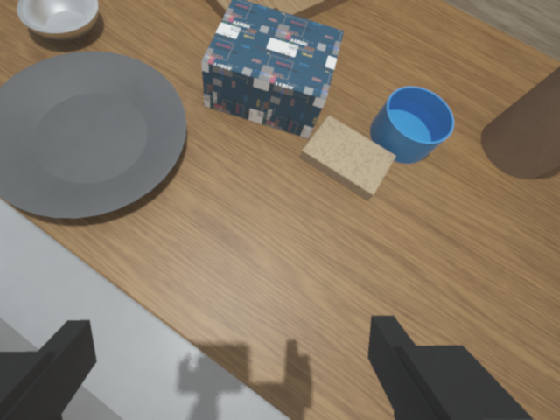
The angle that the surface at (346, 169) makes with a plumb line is 90 deg.
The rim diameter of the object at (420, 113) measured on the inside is 7 centimeters.
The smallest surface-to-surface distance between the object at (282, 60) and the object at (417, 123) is 7 centimeters.
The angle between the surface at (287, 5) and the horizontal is 0 deg.
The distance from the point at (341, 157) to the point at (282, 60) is 11 centimeters.
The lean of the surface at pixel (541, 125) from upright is 1 deg.
